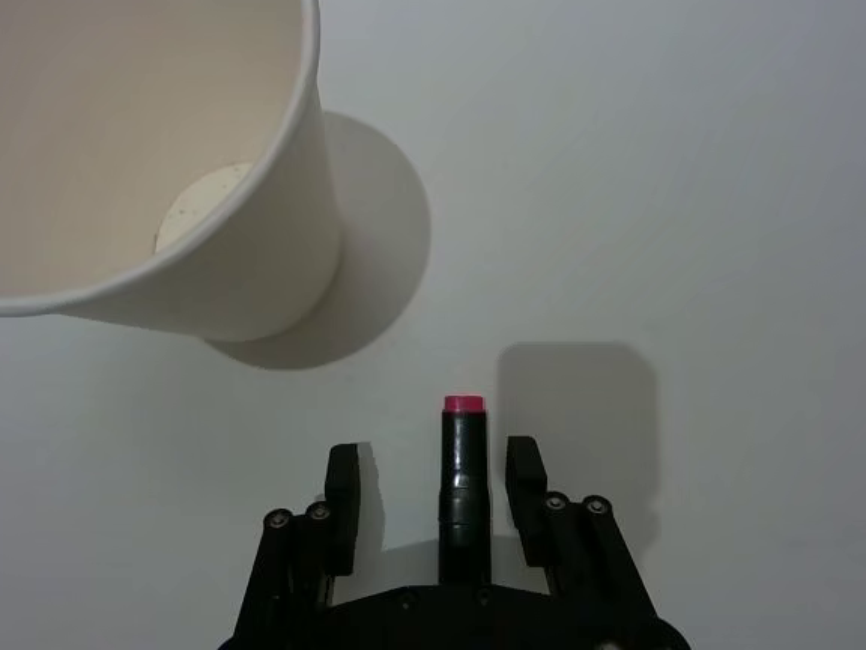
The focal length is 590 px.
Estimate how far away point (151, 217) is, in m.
0.193
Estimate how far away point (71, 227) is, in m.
0.150
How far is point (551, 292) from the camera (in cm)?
20.4
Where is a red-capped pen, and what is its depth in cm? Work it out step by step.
Location: (459, 488)
Opposite edges: (441, 489), (489, 489)
Span in pixels = 489 - 441 = 48 px
Real span ~ 1.5 cm
Depth = focal length * real span / span in pixels = 590 * 1.5 / 48 = 18.4 cm
